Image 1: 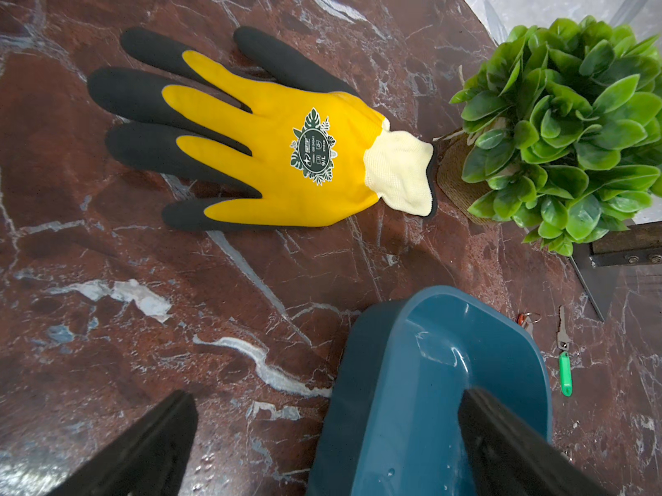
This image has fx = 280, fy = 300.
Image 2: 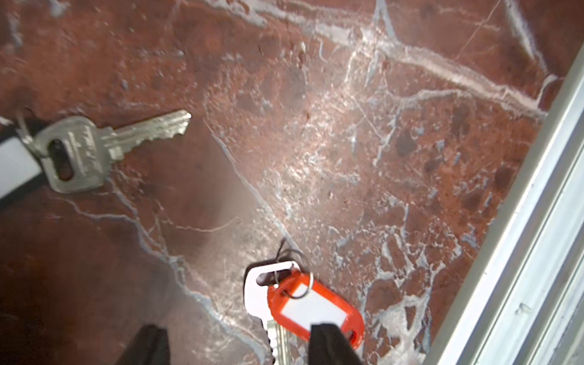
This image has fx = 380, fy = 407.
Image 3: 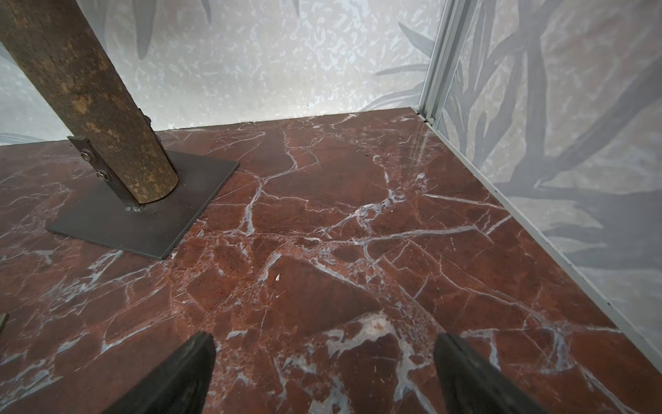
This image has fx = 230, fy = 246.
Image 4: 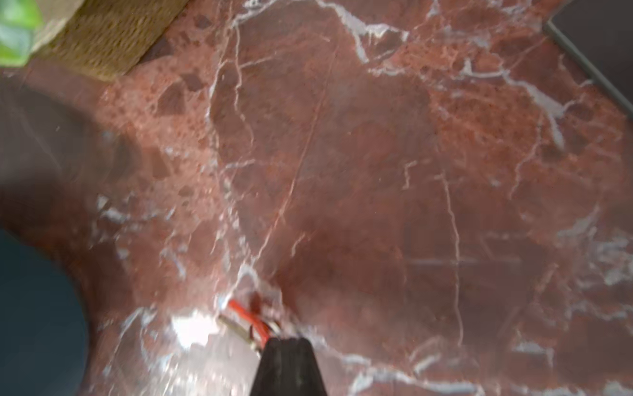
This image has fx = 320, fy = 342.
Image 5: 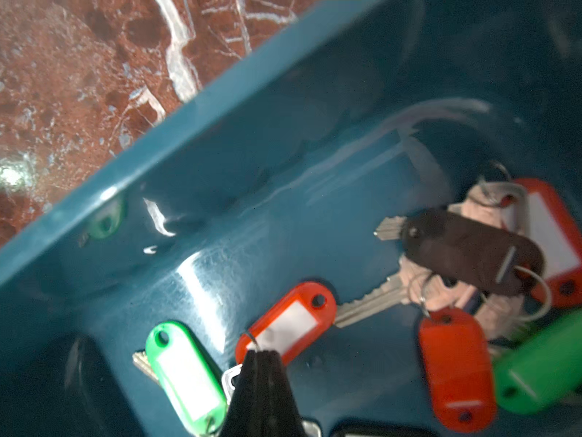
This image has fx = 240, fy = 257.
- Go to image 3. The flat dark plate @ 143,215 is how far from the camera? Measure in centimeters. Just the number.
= 24.8
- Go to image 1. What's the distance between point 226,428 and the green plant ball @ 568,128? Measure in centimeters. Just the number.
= 26.4
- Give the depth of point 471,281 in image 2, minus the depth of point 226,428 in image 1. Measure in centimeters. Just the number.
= 3.2
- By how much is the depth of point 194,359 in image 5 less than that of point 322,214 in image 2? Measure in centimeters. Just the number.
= 6.3
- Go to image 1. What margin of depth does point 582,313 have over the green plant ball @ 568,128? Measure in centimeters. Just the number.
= 22.7
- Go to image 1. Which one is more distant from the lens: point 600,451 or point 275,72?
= point 600,451
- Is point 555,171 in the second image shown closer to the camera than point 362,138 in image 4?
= nope
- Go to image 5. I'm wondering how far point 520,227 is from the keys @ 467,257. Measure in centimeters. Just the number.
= 2.1
